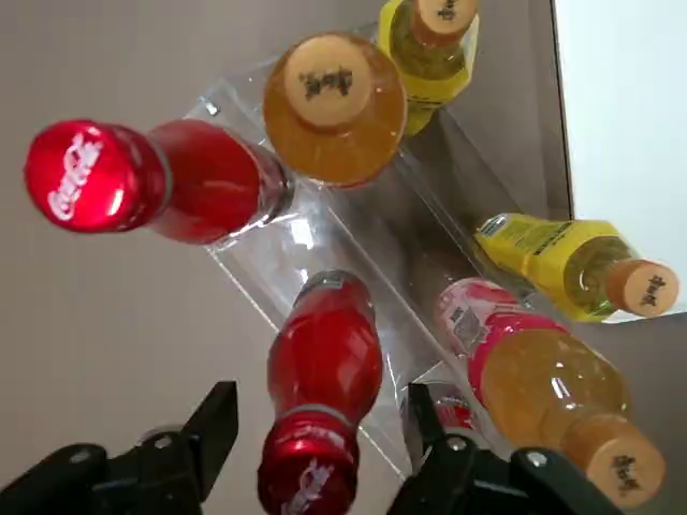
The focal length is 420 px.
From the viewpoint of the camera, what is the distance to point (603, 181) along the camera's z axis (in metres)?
0.421

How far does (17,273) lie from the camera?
0.448m

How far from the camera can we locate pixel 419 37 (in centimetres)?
21.3

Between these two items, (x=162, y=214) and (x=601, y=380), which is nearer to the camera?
(x=162, y=214)

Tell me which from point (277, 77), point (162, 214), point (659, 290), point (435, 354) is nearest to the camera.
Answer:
point (162, 214)

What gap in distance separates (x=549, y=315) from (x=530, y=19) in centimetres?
29.8

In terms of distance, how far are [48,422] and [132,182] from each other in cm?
51.6

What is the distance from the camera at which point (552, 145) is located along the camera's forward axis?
1.373 ft

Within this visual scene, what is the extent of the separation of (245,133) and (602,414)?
24.7 centimetres

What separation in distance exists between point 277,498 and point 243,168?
114 millimetres

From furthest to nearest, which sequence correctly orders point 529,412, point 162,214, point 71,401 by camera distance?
point 71,401
point 529,412
point 162,214

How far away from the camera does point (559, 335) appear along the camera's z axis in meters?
0.225

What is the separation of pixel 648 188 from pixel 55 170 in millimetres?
501

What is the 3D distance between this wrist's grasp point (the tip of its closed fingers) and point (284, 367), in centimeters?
1.9

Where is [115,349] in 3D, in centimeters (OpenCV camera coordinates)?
(-25.6, 9.6, 46.1)

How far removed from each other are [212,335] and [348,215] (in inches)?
7.83

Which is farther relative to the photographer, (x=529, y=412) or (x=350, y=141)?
(x=529, y=412)

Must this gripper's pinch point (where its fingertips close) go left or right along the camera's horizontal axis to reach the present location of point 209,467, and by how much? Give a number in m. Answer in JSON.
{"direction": "left", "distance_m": 0.030}

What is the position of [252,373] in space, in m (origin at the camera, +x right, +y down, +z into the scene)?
(-0.103, 0.123, 0.463)

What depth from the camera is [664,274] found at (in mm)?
217

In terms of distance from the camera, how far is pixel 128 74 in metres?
0.416

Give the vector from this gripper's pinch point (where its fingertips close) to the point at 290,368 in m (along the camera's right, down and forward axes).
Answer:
(-0.013, -0.011, 0.003)

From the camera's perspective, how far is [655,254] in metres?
0.432

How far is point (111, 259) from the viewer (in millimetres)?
445

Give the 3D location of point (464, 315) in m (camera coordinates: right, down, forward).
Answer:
(0.085, 0.038, 0.299)

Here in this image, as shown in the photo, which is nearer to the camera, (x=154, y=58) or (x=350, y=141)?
(x=350, y=141)

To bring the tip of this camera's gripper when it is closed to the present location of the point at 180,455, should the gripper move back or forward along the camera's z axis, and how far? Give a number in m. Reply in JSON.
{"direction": "back", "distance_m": 0.057}
